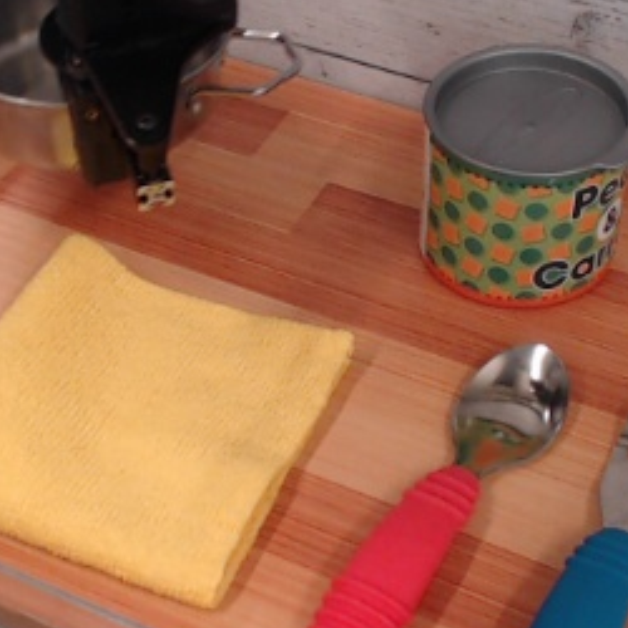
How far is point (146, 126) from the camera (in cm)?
40.9
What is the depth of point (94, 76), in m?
0.418
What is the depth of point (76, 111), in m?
0.439
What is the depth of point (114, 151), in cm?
46.8
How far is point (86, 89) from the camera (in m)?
0.434
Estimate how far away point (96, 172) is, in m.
0.464
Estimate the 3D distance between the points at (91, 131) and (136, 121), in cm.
3.7
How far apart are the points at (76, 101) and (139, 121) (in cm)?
3.3
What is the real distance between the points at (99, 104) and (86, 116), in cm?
0.6
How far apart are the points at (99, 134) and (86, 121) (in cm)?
0.7
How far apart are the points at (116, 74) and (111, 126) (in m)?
0.028
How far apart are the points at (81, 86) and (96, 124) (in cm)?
1.2
